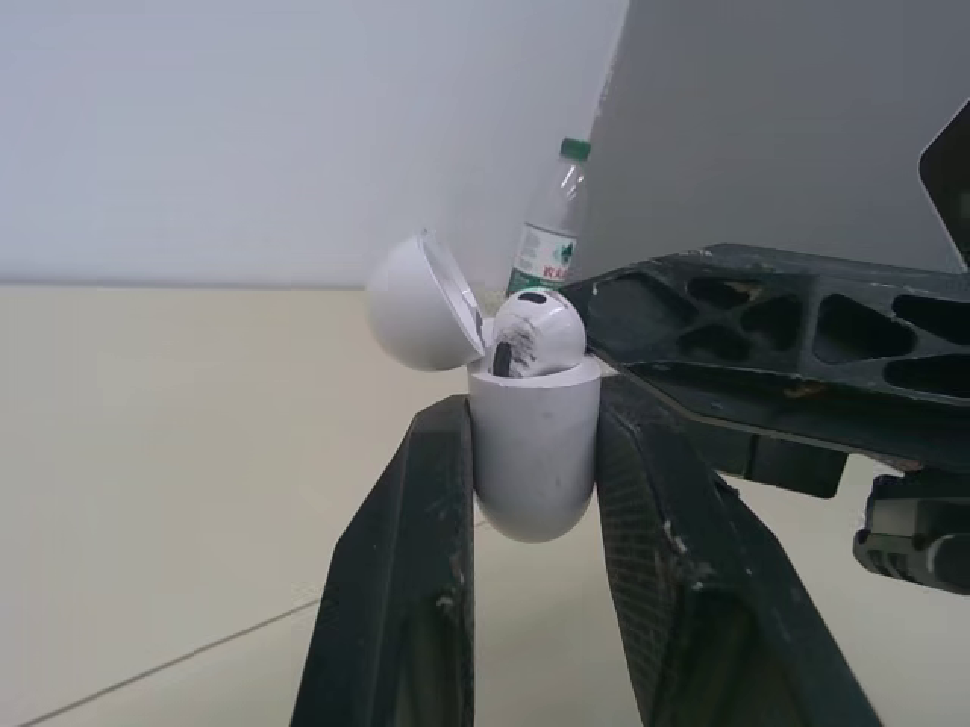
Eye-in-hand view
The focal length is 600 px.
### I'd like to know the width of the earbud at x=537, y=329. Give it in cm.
1.3 cm.

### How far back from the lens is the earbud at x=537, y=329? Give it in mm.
83 mm.

